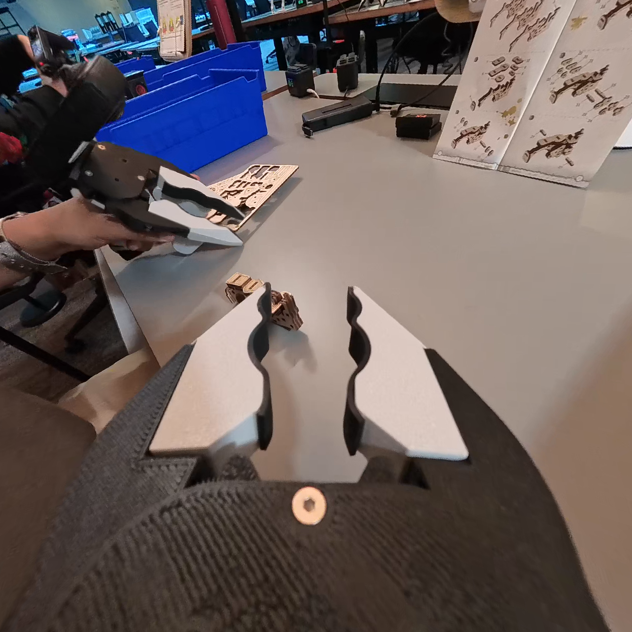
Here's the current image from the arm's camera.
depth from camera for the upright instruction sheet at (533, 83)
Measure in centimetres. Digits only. 29.5
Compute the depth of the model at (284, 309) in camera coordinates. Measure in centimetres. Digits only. 22.0
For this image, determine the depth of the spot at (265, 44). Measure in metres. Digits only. 4.665
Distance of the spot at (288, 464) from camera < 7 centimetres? no
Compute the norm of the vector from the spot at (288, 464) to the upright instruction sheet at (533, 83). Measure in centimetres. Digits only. 43.4
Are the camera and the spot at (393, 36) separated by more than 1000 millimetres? yes
